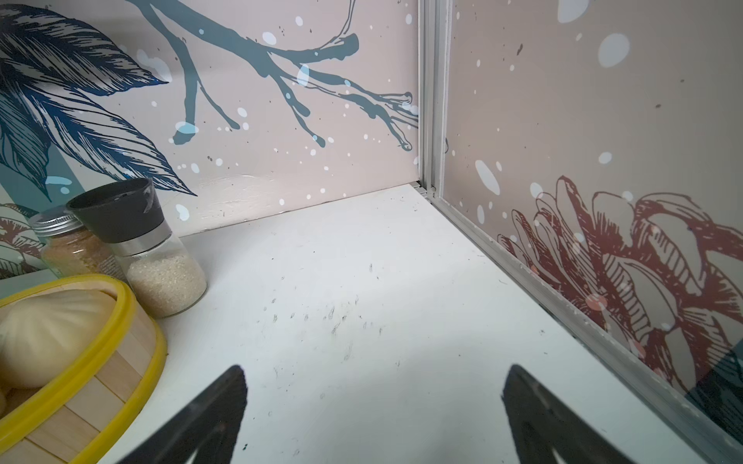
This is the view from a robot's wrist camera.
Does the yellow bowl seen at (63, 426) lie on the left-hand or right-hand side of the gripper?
left

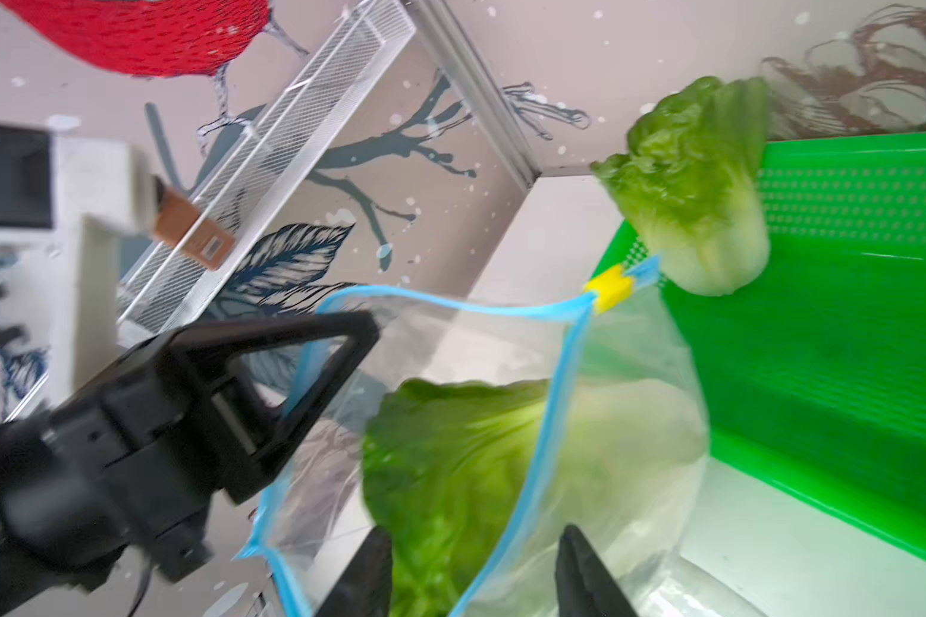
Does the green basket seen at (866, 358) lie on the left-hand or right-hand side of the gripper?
right

